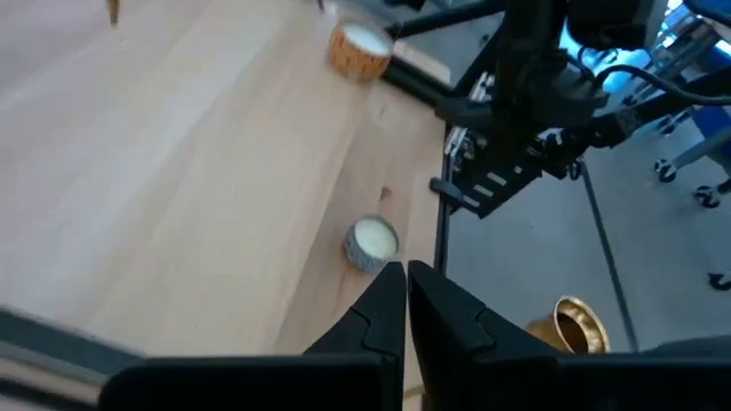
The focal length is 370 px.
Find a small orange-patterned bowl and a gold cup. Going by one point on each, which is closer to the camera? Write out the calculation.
Small orange-patterned bowl: pixel (361, 45), depth ≈ 34.9 cm
Gold cup: pixel (569, 330), depth ≈ 17.5 cm
Comparison: 17.5 < 34.9
Answer: gold cup
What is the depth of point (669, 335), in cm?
209.2
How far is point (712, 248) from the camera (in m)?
2.979
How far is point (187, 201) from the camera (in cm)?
22.1
